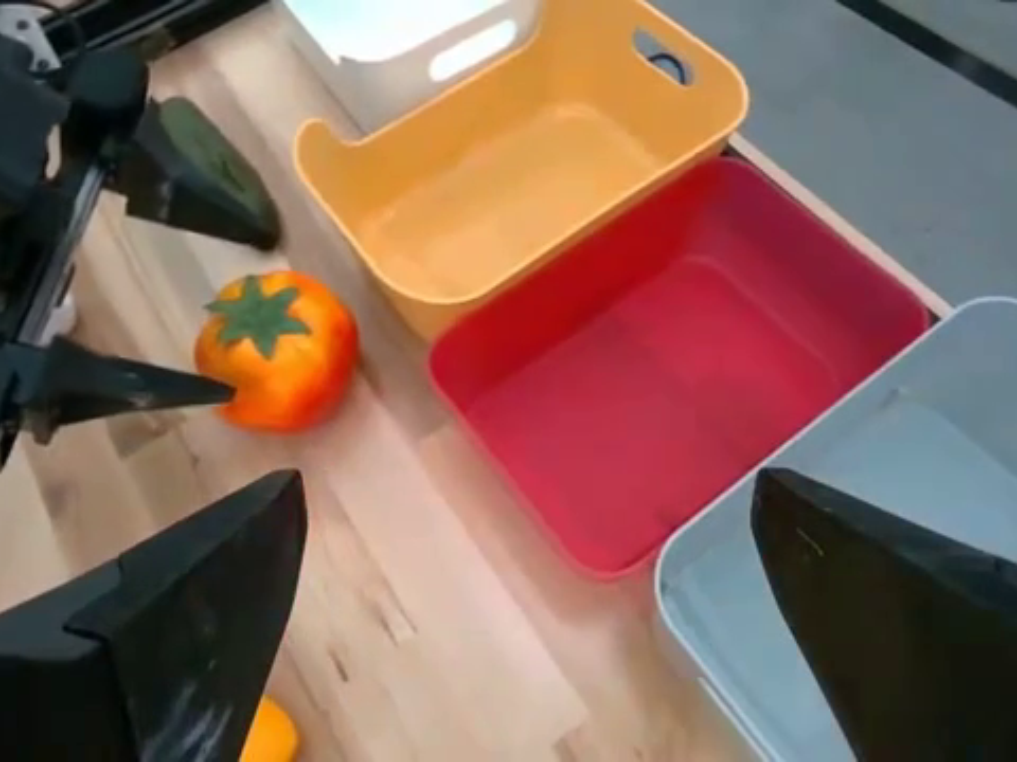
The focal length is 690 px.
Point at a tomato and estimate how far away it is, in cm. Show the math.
Location: (276, 348)
Edges: (195, 351), (359, 351)
Apparent span = 359 - 195 = 164 px
True span ≈ 7.6 cm
Depth = focal length · true span / apparent span = 690 · 7.6 / 164 = 32.0 cm
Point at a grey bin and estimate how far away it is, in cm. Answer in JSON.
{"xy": [977, 441], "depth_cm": 31.5}
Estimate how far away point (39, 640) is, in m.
0.06
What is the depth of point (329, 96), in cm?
46.9
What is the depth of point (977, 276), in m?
1.25
